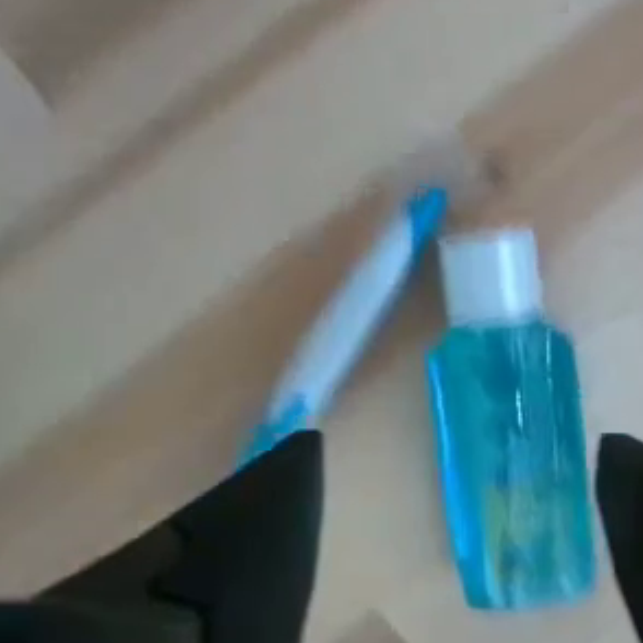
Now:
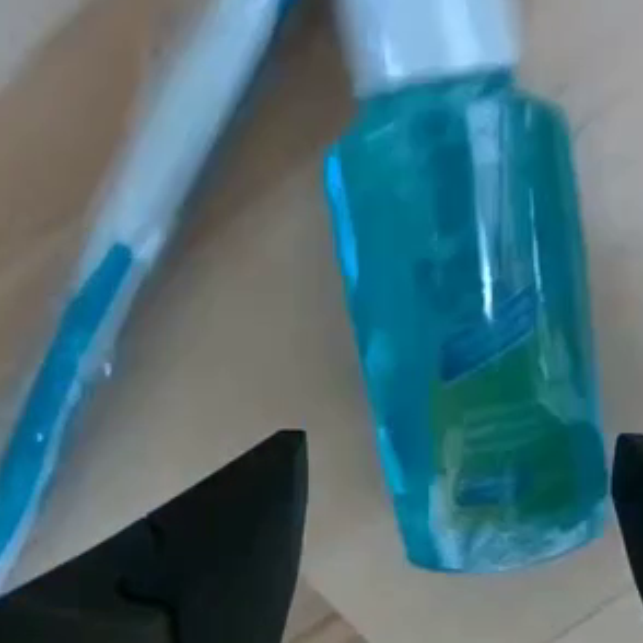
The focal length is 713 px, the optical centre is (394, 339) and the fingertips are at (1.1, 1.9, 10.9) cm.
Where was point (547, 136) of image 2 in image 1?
[560, 348]
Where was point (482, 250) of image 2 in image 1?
[520, 414]
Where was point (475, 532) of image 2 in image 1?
[513, 583]
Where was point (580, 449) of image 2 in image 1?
[586, 529]
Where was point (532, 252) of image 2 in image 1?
[550, 417]
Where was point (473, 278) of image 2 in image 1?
[516, 429]
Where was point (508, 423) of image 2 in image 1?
[536, 516]
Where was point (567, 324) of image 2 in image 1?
[574, 460]
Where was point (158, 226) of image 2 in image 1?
[322, 390]
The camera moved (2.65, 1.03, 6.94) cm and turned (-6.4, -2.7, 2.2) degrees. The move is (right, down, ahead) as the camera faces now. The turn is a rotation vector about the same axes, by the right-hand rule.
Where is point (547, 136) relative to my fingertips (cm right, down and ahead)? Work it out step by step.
Same point in image 1: (560, 348)
Lens distortion: small
Without the rotation = (560, 348) rotated by (6.4, 2.7, -2.2) degrees = (596, 261)
Disparity in y = 261 - 136 = 125 px
Pixels from centre = 261 - 339 = -78 px
Depth = (focal length × move down - pixels from centre × move ahead) / disparity = (713 × 1.03 - (-78) × 6.94) / 125 = (734.39 - (-541.32)) / 125 = 1275.71 / 125 = 10.2 cm
Right of the camera = (x - centre x) × depth / focal length = (547 - 394) × 10.2 / 713 = 2.2 cm
Down from the camera = (y - centre y) × depth / focal length = (136 - 339) × 10.2 / 713 = -2.9 cm
Offset = (right, down, depth) - fingertips = (2.2, -2.9, 10.2) - (1.1, 1.9, 10.9) = (1.1, -4.8, -0.7) cm
Between the fingers? no
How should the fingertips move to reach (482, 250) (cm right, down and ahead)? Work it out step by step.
Same point in image 1: (520, 414)
Lens distortion: small
Without the rotation = (520, 414) rotated by (6.4, 2.7, -2.2) degrees = (556, 329)
Disparity in y = 329 - 250 = 79 px
Pixels from centre = 329 - 339 = -10 px
Depth = (focal length × move down - pixels from centre × move ahead) / disparity = (713 × 1.03 - (-10) × 6.94) / 79 = (734.39 - (-69.4)) / 79 = 803.79 / 79 = 10.2 cm
Right of the camera = (x - centre x) × depth / focal length = (482 - 394) × 10.2 / 713 = 1.3 cm
Down from the camera = (y - centre y) × depth / focal length = (250 - 339) × 10.2 / 713 = -1.3 cm
Offset = (right, down, depth) - fingertips = (1.3, -1.3, 10.2) - (1.1, 1.9, 10.9) = (0.2, -3.2, -0.7) cm
Between the fingers? no
